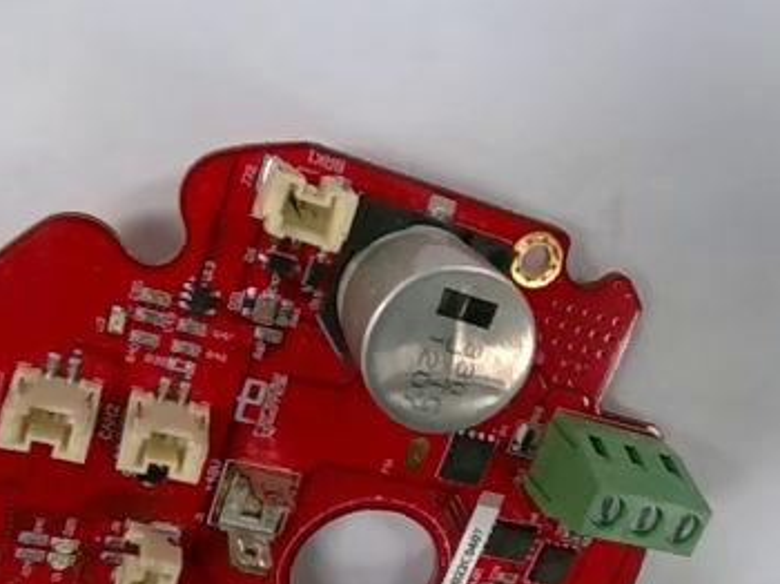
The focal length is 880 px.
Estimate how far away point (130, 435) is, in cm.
8.7
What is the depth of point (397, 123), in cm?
9.4
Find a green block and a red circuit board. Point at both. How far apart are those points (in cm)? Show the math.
Green block: at (602, 480), depth ≈ 9.3 cm
Red circuit board: at (41, 553), depth ≈ 9.4 cm
Offset in the image plane ≈ 6.1 cm
Depth offset = 9.4 − 9.3 = 0.1 cm
Straight-line distance = √(offset in the image plane² + depth offset²) = √(6.1² + 0.1²) = 6.1 cm
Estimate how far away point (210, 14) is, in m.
0.088
